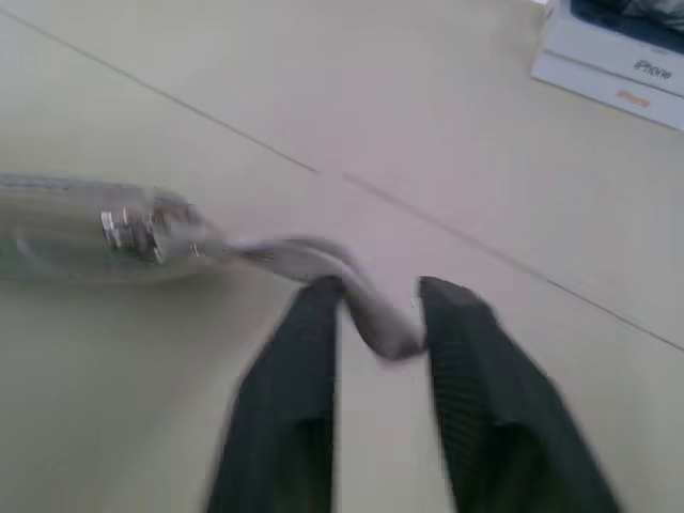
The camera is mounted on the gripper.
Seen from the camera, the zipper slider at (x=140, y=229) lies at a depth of 14.5 cm.
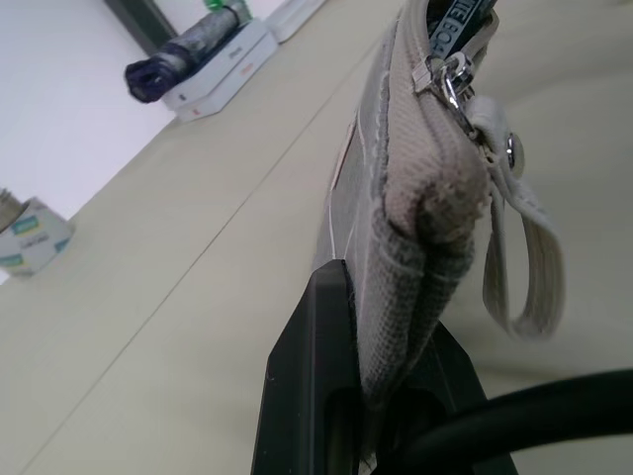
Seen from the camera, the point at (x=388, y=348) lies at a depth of 5.7 cm.
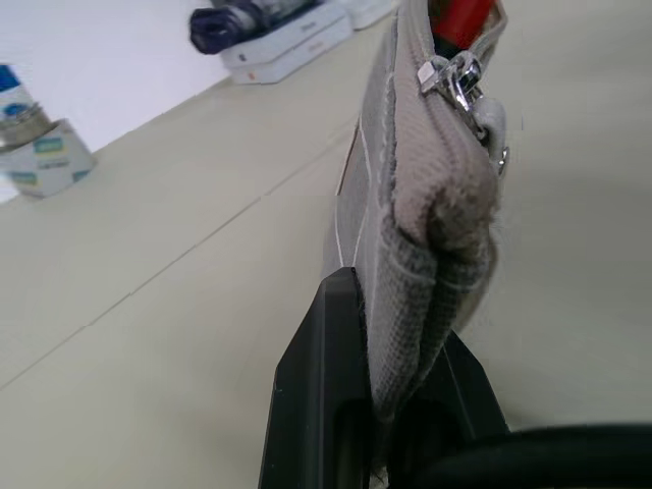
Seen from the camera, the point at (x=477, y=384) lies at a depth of 6.2 cm.
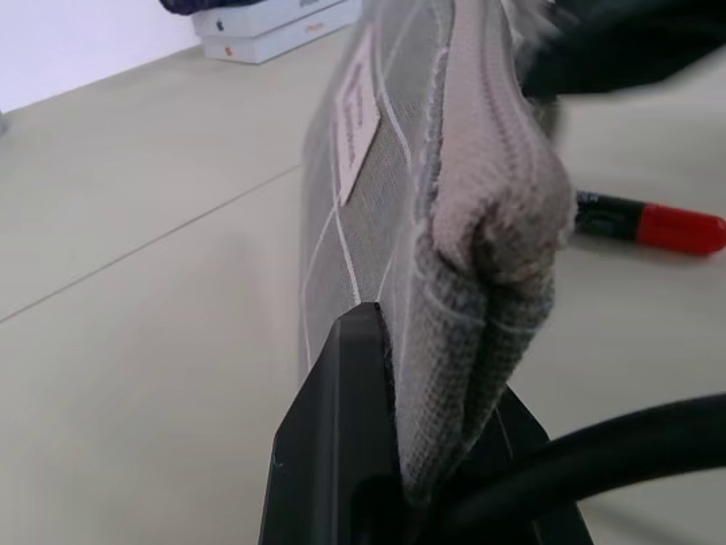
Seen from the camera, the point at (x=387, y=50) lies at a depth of 13.4 cm.
